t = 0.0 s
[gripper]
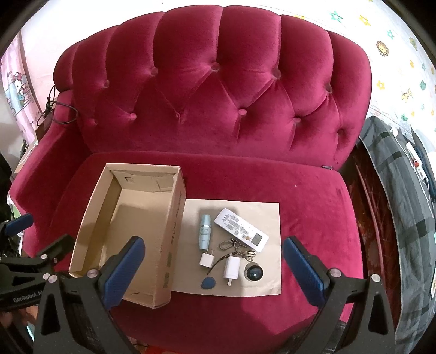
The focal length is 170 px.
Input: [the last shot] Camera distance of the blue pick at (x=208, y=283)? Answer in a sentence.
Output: The z-distance from the camera to the blue pick at (x=208, y=283) is 13 in.
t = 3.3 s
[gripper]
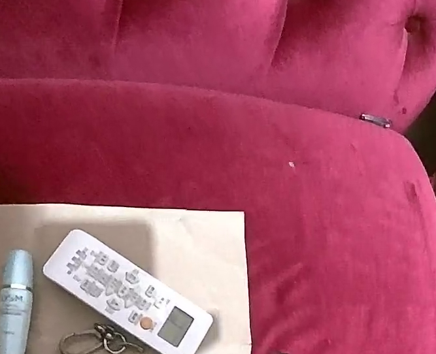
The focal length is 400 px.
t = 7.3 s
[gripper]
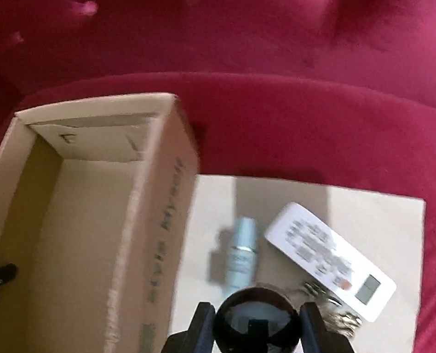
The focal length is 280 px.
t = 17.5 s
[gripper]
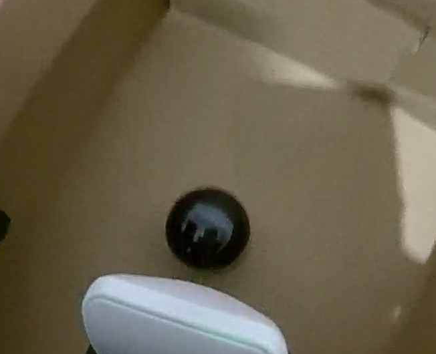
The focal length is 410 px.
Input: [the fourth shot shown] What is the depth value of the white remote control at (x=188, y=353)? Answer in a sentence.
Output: The range from the camera to the white remote control at (x=188, y=353) is 3 in.
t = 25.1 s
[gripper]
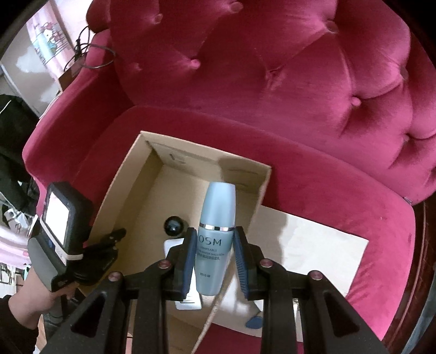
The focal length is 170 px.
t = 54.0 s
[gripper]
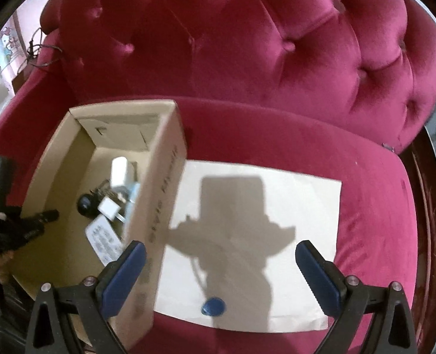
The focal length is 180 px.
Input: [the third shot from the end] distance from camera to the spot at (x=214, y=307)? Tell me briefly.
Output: The depth at the spot at (x=214, y=307) is 3 in.
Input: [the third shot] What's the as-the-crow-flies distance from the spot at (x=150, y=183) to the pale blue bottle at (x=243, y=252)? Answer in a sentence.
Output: The 3D distance between the spot at (x=150, y=183) and the pale blue bottle at (x=243, y=252) comes to 4 in.
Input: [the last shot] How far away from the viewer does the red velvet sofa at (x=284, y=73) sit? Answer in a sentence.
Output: The red velvet sofa at (x=284, y=73) has a depth from the camera of 12 in.
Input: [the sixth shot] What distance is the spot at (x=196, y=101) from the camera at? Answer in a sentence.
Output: From where the picture was taken, the spot at (x=196, y=101) is about 15 in away.
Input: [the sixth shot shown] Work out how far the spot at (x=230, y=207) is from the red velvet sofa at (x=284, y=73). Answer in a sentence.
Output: The red velvet sofa at (x=284, y=73) lies at a distance from the spot at (x=230, y=207) of about 11 in.
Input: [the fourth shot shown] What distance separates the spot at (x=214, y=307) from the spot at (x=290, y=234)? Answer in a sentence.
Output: The direct distance between the spot at (x=214, y=307) and the spot at (x=290, y=234) works out to 5 in.
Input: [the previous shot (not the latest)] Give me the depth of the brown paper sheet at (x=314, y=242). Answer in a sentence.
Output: The range from the camera to the brown paper sheet at (x=314, y=242) is 10 in.
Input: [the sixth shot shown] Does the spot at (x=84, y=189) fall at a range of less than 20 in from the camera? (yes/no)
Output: yes
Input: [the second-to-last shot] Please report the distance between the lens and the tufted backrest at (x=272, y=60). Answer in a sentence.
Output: The tufted backrest at (x=272, y=60) lies at roughly 9 in from the camera.
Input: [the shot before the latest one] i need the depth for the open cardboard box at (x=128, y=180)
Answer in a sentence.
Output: The camera is separated from the open cardboard box at (x=128, y=180) by 10 in.
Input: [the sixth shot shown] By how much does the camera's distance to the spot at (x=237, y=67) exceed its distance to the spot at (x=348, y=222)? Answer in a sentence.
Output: Along the optical axis, the spot at (x=237, y=67) lies beyond the spot at (x=348, y=222) by 3 in.
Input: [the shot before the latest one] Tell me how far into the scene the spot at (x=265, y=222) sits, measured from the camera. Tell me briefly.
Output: The spot at (x=265, y=222) is at a depth of 11 in.
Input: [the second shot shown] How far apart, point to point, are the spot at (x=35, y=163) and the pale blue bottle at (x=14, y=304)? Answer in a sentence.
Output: Between the spot at (x=35, y=163) and the pale blue bottle at (x=14, y=304), the distance is 6 in.
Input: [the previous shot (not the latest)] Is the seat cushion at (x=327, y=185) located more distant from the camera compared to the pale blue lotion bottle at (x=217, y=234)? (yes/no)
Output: yes
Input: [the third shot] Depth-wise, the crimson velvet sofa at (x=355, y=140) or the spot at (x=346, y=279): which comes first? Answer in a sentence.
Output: The crimson velvet sofa at (x=355, y=140) and the spot at (x=346, y=279) differ in depth, and the closer of them is the spot at (x=346, y=279).
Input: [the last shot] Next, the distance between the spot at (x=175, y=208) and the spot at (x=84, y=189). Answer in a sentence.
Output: A string stretched from the spot at (x=175, y=208) to the spot at (x=84, y=189) would measure 8 in.
